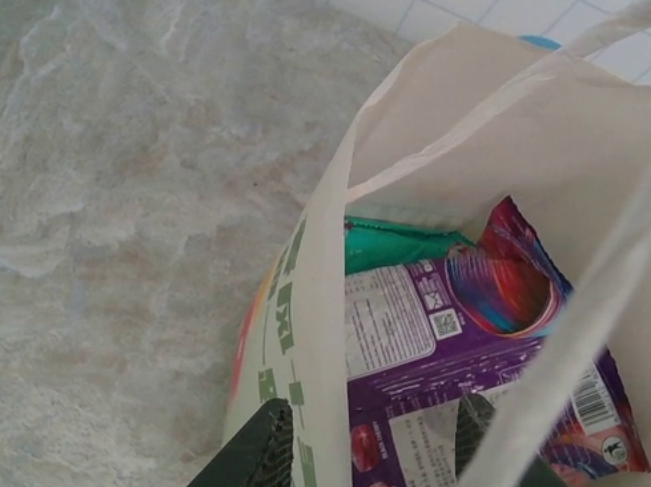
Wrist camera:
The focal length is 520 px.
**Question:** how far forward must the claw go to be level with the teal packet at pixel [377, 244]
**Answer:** 18 cm

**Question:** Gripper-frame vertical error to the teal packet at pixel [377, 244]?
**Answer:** down by 6 cm

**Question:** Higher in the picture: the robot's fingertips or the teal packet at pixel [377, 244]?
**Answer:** the teal packet at pixel [377, 244]

